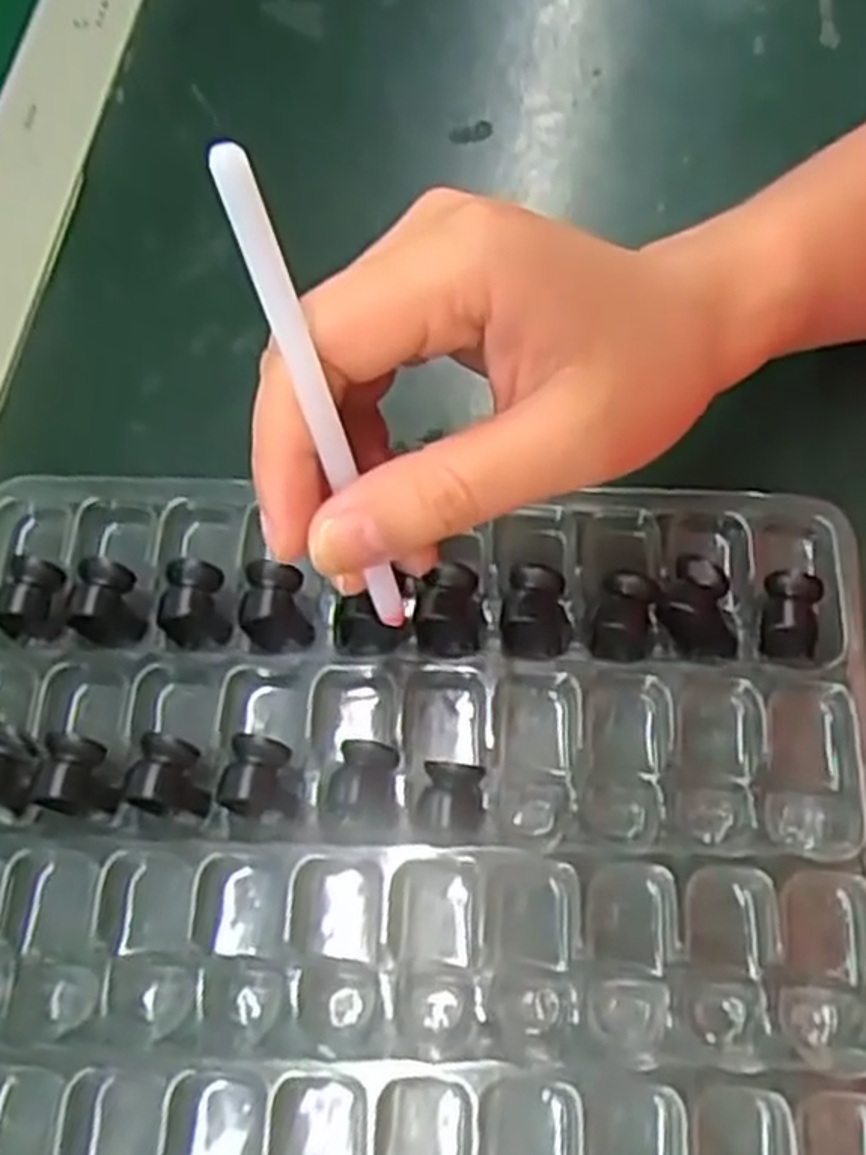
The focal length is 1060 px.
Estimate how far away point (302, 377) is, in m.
0.21
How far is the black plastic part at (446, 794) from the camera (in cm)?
27.5
